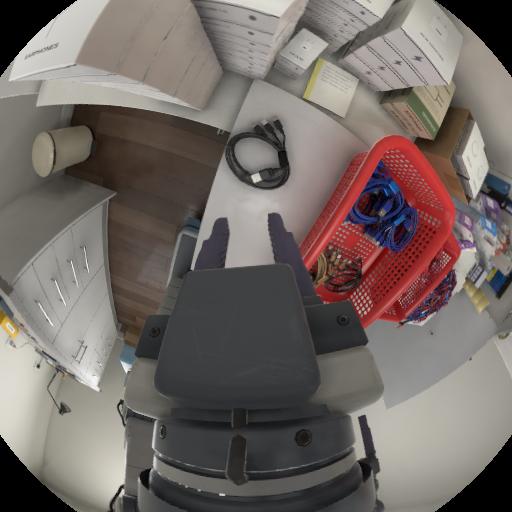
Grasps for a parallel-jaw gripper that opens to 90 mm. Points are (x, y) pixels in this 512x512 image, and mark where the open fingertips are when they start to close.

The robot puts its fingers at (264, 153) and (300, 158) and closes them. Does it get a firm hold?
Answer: Yes

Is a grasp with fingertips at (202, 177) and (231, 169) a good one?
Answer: No

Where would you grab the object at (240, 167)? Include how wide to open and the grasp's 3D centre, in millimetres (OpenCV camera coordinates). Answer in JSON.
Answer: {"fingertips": [[235, 185], [261, 158]], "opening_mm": 57, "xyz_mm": [-12, -124, 260]}

